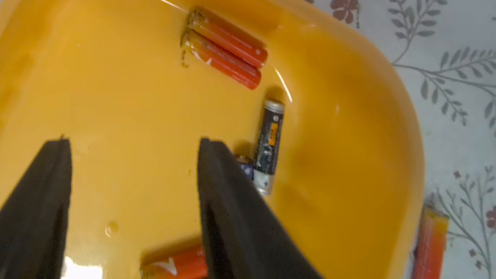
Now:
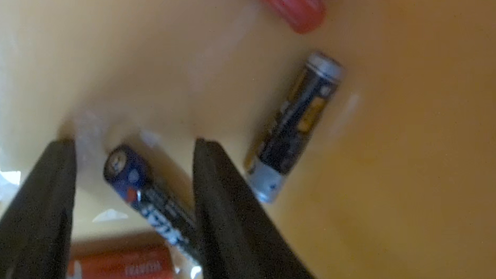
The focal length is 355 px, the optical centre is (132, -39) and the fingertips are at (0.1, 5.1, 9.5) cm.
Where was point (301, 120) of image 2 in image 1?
[269, 138]
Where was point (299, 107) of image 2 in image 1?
[266, 131]
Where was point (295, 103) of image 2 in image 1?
[263, 130]
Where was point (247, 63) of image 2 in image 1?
[232, 114]
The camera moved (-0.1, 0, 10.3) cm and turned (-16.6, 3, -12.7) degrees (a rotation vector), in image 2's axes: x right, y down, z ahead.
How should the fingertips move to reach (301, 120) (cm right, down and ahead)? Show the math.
Same point in image 1: (269, 138)
Lens distortion: small, but non-square pixels can throw off triangulation
Estimated depth ≈ 9.8 cm
Right of the camera ≈ 4.7 cm
Down from the camera ≈ 4.1 cm
From the fingertips = (right, down, depth) − fingertips = (4.7, 4.1, 9.8) − (0.1, 5.1, 9.5) = (4.6, -1.0, 0.3) cm
Would the fingertips close on that exact spot? maybe
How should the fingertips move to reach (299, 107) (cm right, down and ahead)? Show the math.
Same point in image 1: (266, 131)
Lens distortion: small, but non-square pixels can throw off triangulation
Estimated depth ≈ 9.8 cm
Right of the camera ≈ 4.6 cm
Down from the camera ≈ 3.7 cm
From the fingertips = (right, down, depth) − fingertips = (4.6, 3.7, 9.8) − (0.1, 5.1, 9.5) = (4.5, -1.4, 0.3) cm
Would the fingertips close on that exact spot? maybe
